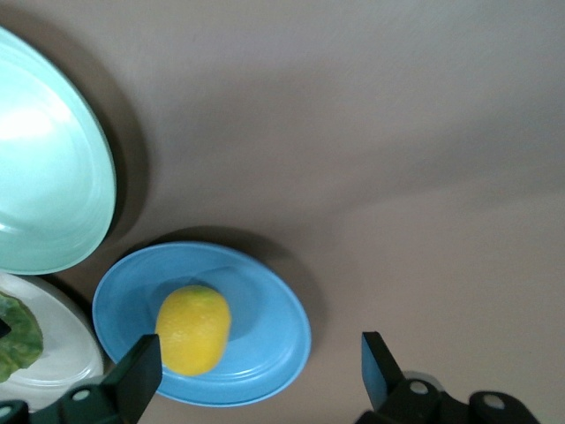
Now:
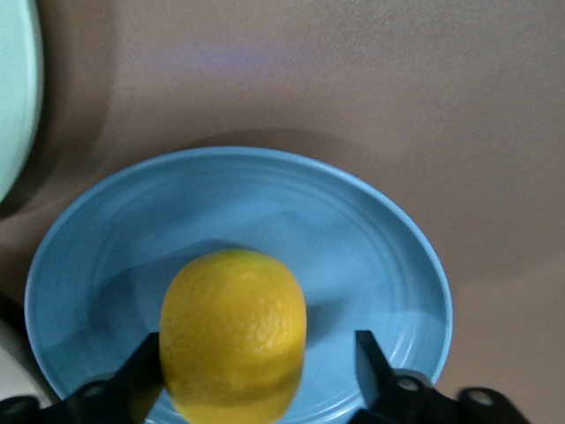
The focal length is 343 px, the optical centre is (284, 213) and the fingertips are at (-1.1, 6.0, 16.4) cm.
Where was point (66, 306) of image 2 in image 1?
[112, 301]
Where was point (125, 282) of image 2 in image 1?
[143, 291]
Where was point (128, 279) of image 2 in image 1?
[145, 290]
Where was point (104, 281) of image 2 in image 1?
[132, 289]
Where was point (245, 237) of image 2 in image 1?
[208, 277]
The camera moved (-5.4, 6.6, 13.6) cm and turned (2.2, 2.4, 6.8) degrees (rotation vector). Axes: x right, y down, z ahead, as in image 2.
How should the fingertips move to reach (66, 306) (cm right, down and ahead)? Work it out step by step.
In image 1: (112, 301)
Lens distortion: small
Corrected for the turn = (112, 301) rotated by (-2.2, -2.4, -6.8) degrees = (104, 339)
Disparity in x = 104 − 66 = 38 px
Pixels from centre = 104 − 284 = -180 px
Depth = (focal length × move right − pixels from centre × move ahead) / disparity = (343 × (-5.4) − (-180) × 13.6) / 38 = (-1852.2 − (-2448)) / 38 = 595.8 / 38 = 15.7 cm
Right of the camera ≈ -10.1 cm
Down from the camera ≈ 4.4 cm
Offset = (right, down, depth) − fingertips = (-10.1, 4.4, 15.7) − (-1.1, 6.0, 16.4) = (-9.0, -1.6, -0.7) cm
Between the fingers? no
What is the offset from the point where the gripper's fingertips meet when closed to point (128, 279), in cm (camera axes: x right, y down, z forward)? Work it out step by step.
In image 1: (145, 290)
Lens distortion: small
Corrected for the turn = (145, 290) rotated by (-2.2, -2.4, -6.8) degrees = (138, 323)
Disparity in y = 323 − 279 = 44 px
Pixels from centre = 323 − 213 = 110 px
Depth = (focal length × move down − pixels from centre × move ahead) / disparity = (343 × 6.6 − 110 × 13.6) / 44 = (2263.8 − 1496) / 44 = 767.8 / 44 = 17.4 cm
Right of the camera ≈ -8.0 cm
Down from the camera ≈ 3.4 cm
Offset = (right, down, depth) − fingertips = (-8.0, 3.4, 17.4) − (-1.1, 6.0, 16.4) = (-6.9, -2.6, 1.0) cm
Between the fingers? no
